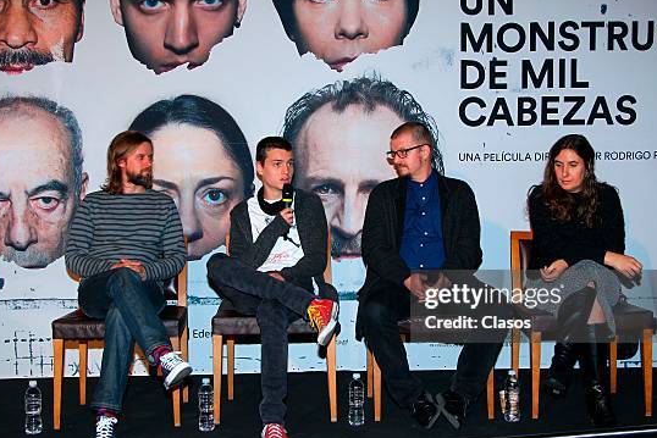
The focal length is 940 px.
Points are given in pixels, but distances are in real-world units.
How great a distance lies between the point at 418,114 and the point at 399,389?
1.68m

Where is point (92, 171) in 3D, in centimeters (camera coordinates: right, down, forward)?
(-128, -26, 514)

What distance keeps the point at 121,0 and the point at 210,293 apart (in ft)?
5.44

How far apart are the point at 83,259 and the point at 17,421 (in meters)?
0.82

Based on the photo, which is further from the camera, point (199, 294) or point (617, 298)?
point (199, 294)

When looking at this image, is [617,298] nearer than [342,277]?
Yes

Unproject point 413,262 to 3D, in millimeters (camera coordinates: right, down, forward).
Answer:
(409, 212, 4544)

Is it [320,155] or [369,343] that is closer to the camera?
[369,343]

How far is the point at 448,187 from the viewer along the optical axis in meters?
4.57

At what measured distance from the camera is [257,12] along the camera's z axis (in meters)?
5.13

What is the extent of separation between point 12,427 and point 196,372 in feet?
3.89

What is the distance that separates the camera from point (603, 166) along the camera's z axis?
529 cm

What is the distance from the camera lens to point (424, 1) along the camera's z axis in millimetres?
5162

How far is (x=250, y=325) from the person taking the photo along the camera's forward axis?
4.29 metres

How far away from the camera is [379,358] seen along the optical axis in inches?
169

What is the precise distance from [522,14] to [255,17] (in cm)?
146

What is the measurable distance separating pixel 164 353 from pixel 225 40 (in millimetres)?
1923

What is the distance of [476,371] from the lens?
4.29m

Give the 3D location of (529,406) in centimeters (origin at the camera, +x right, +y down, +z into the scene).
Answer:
(97, 91, 455)

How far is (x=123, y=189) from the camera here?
448cm

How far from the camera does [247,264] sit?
14.5 feet
